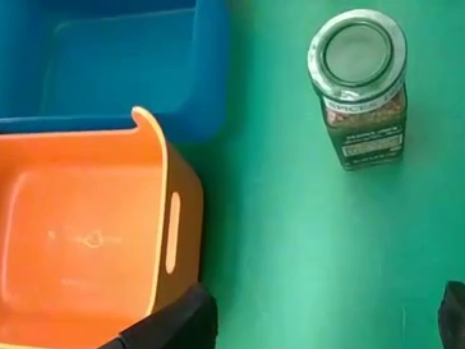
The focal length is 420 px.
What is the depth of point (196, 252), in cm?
28.3
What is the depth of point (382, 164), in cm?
28.4
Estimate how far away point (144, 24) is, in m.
0.34
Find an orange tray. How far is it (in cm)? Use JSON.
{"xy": [50, 252], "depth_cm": 32.9}
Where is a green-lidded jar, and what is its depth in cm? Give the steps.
Position in the image: (357, 54)
Edge pixels: (316, 90), (406, 88)
Apparent size = sqrt((406 - 316)^2 + (90 - 88)^2) = 90 px
True size: about 4.1 cm
Depth = focal length * true size / apparent size = 420 * 4.1 / 90 = 19.1 cm
